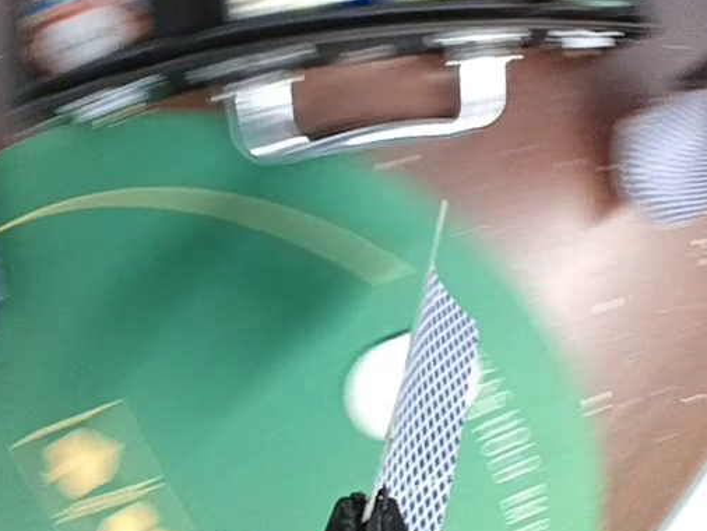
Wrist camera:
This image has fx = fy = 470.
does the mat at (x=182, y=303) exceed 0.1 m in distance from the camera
yep
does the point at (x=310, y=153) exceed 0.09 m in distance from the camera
yep
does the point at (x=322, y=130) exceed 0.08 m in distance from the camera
yep
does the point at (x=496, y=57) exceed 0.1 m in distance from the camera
yep
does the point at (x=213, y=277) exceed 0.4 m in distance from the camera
nope
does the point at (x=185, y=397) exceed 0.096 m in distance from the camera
yep
